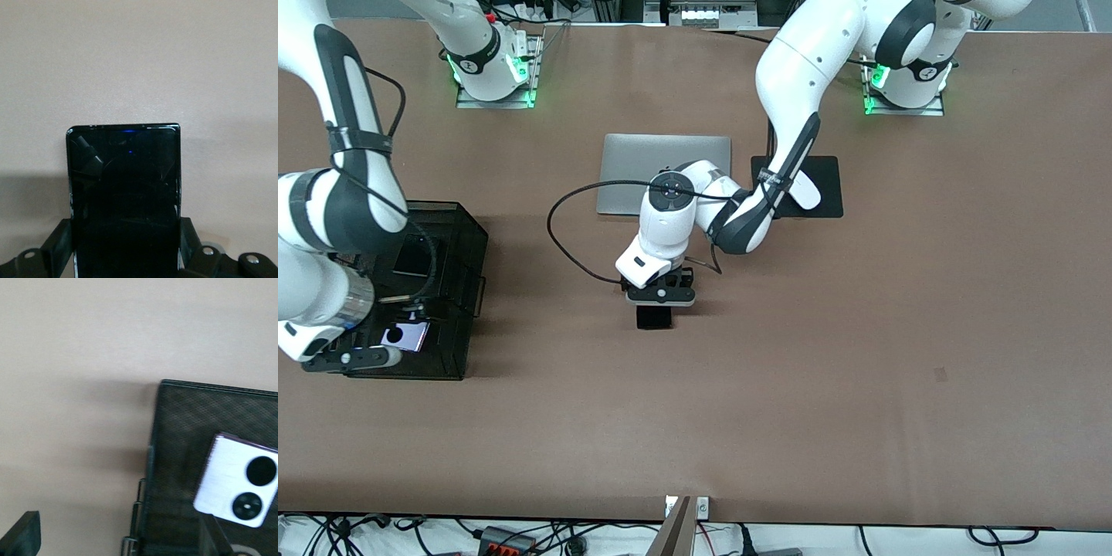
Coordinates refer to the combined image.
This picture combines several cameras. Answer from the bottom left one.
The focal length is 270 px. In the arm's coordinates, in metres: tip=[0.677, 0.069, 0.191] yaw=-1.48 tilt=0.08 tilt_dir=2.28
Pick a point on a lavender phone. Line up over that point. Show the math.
Lavender phone: pixel (242, 480)
Going straight down, the gripper lands at: (140, 441)
Gap right in the picture ~ 0.108 m
Gap up in the picture ~ -0.019 m
Picture right, in the arm's axes = (cos(yaw), sin(yaw)) = (cos(-1.48), sin(-1.48)) = (0.091, -0.996)
Picture up, in the arm's axes = (-sin(yaw), cos(yaw)) = (0.996, 0.091)
Move = gap right * picture right + gap up * picture up = 0.108 * (0.091, -0.996) + (-0.019) * (0.996, 0.091) = (-0.009, -0.109) m
New position = tip + move = (0.677, 0.069) + (-0.009, -0.109) = (0.668, -0.040) m
Distance to move = sqrt((-0.009)**2 + (-0.109)**2) = 0.109 m
Lined up to begin with (within 0.02 m)? 0.109 >= 0.02, so no
